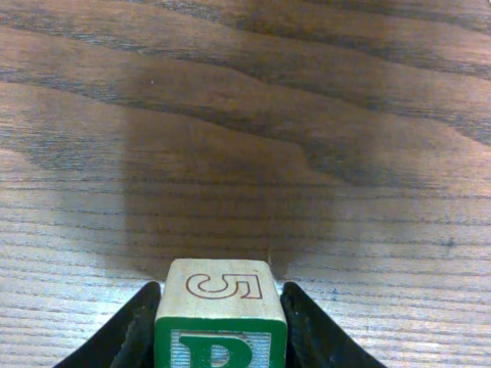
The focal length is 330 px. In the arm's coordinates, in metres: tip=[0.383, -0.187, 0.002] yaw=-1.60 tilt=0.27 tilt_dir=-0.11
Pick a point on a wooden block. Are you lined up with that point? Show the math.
Wooden block: at (220, 317)
Spot straight below the gripper: (214, 301)
Offset right in the picture: about 0.001 m
Offset up in the picture: about 0.009 m, ignoring height (the point only appears below the landing spot because of the viewpoint)
Picture right, in the arm's axes = (cos(yaw), sin(yaw)) = (cos(-1.60), sin(-1.60)) = (-0.029, -1.000)
Picture up, in the arm's axes = (-sin(yaw), cos(yaw)) = (1.000, -0.029)
Move = offset right * picture right + offset up * picture up = 0.001 * (-0.029, -1.000) + 0.009 * (1.000, -0.029) = (0.009, -0.001) m
New position = tip + move = (0.383, -0.187) + (0.009, -0.001) = (0.392, -0.188) m
Distance to move = sqrt(0.009^2 + (-0.001)^2) = 0.009 m
Lined up (within 0.02 m)? 0.009 < 0.02, so yes
